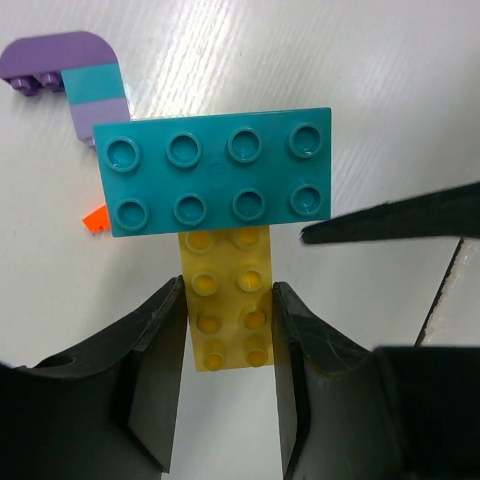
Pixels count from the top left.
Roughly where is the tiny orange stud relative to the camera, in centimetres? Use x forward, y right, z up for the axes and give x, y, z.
(24.0, -9.0, 1.7)
